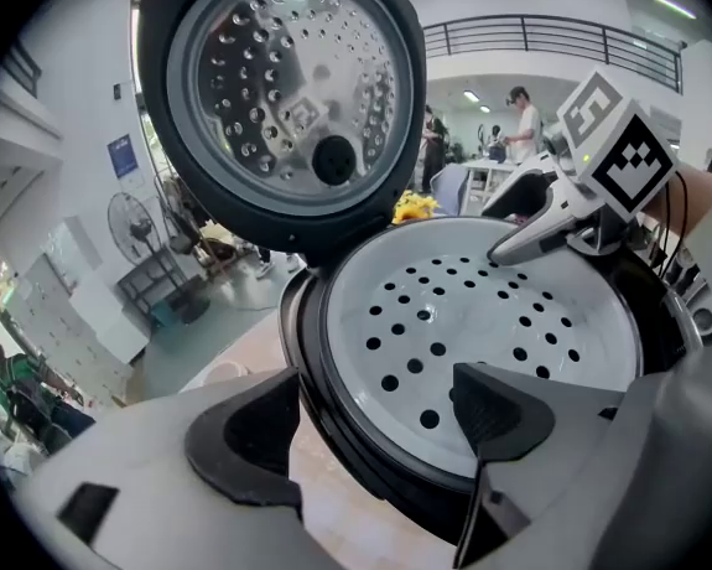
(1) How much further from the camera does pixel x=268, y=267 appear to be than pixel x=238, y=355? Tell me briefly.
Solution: I'd say 71.8 inches.
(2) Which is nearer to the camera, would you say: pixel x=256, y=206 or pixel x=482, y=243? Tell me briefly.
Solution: That would be pixel x=256, y=206.
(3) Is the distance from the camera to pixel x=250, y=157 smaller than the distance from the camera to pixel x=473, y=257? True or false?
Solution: true
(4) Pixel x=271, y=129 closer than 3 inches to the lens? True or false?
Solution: false
